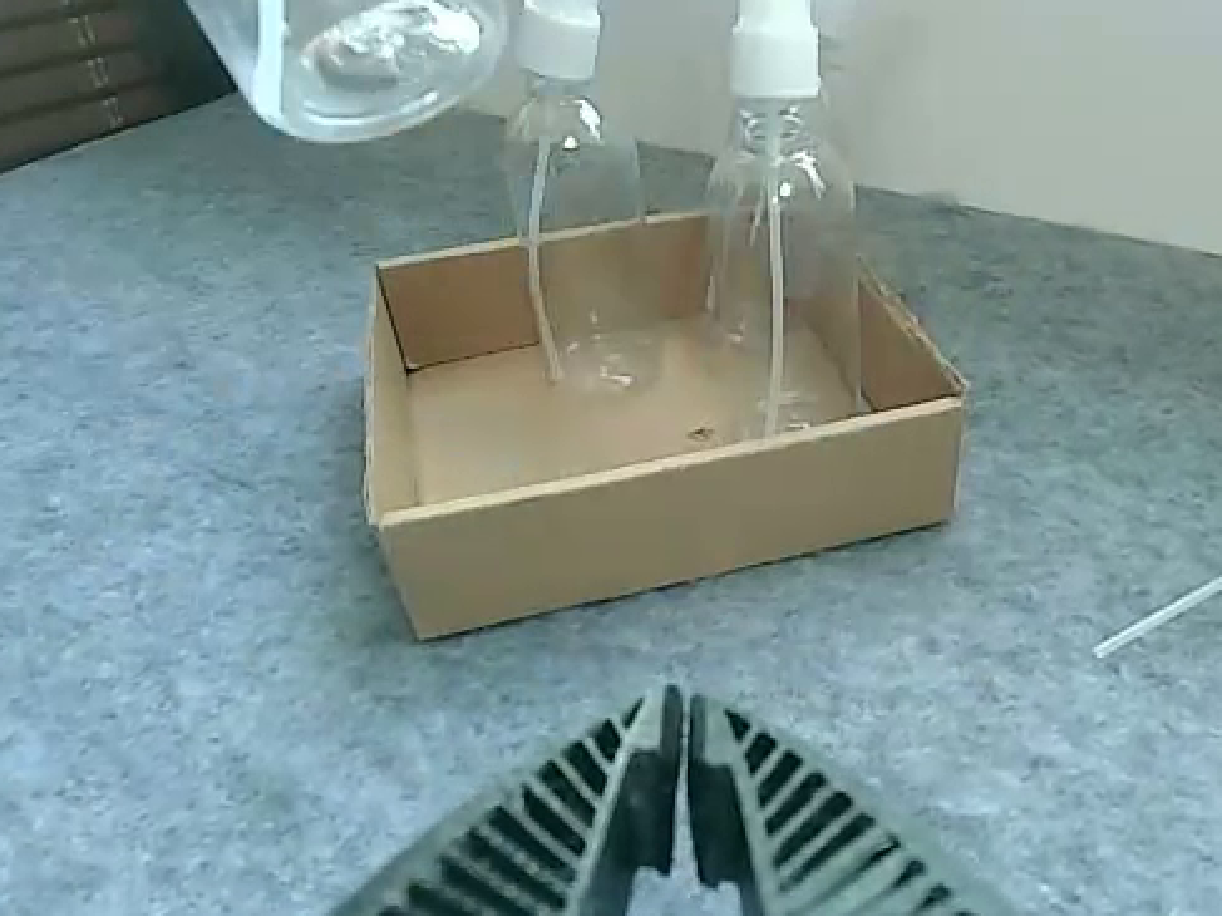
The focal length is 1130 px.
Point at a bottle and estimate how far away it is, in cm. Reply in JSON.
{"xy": [570, 164], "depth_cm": 34.2}
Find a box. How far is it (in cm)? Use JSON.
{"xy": [493, 535], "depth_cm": 27.8}
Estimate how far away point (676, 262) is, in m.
0.407
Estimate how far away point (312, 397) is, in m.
0.398
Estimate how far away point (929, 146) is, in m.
0.491
